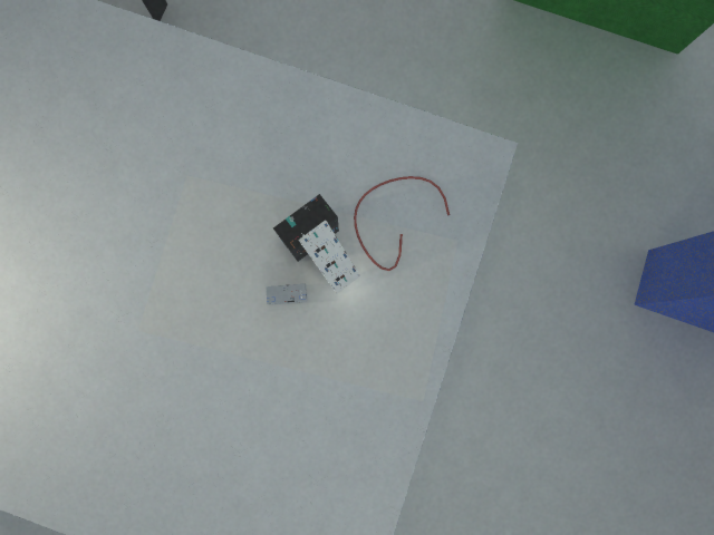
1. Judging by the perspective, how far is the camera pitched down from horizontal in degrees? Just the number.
81
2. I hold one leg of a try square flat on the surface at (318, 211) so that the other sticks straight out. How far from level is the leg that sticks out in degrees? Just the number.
90
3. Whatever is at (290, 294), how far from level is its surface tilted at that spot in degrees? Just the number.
0
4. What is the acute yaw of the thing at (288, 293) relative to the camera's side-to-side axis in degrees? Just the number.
4
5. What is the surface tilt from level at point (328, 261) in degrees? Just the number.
50
